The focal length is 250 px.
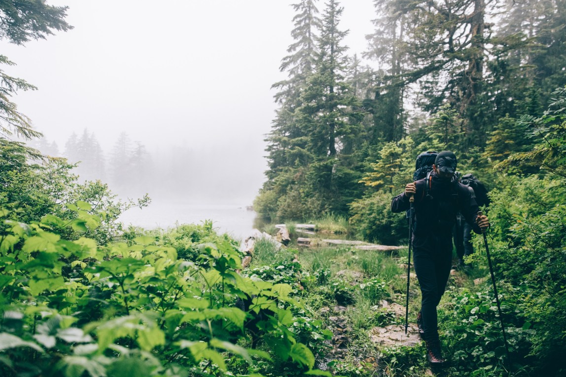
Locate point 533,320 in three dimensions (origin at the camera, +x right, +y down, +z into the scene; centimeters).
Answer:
(247, 130, 240)

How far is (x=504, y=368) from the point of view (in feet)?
7.50

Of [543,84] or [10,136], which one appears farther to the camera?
[543,84]

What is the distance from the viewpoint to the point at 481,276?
4.54 meters

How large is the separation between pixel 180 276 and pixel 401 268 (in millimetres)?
5571

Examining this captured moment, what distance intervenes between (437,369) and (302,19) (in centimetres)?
2536

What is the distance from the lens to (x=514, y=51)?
18855 mm

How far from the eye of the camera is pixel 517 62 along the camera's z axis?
18891mm

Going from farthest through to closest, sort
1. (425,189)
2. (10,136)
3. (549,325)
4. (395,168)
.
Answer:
(395,168), (10,136), (425,189), (549,325)

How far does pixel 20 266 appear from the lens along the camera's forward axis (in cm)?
109

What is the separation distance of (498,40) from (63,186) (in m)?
16.1

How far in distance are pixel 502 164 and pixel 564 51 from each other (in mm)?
22134

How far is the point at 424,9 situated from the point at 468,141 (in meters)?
7.47

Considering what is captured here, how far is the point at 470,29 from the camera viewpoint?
11802 mm

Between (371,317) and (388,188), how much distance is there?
811 centimetres

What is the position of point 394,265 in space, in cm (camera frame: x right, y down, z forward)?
(235, 163, 521)

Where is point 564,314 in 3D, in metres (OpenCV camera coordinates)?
(2.39, 1.07, 2.06)

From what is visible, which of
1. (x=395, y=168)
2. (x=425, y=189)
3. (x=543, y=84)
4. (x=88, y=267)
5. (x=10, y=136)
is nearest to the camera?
(x=88, y=267)

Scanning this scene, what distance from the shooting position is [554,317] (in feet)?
6.91

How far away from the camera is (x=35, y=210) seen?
4.40 meters

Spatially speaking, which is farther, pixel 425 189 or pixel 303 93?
pixel 303 93

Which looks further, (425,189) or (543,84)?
(543,84)

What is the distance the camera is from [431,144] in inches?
375
